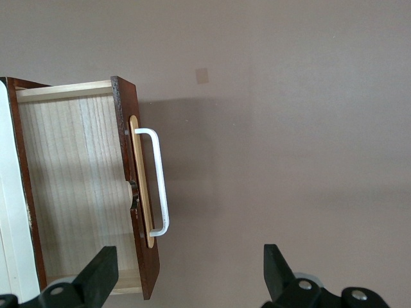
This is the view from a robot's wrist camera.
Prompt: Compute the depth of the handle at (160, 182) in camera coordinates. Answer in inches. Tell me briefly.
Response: Maybe 14.7 inches.

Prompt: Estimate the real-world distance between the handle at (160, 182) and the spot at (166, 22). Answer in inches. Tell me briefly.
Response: Approximately 12.4 inches.

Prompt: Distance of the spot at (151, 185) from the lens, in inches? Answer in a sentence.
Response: I'd estimate 20.2 inches.

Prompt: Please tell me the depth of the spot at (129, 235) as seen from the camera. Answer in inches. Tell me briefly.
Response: About 16.3 inches from the camera.

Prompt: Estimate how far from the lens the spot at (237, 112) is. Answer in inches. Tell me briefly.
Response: About 19.5 inches from the camera.

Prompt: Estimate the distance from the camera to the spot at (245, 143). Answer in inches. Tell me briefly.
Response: Maybe 19.9 inches.

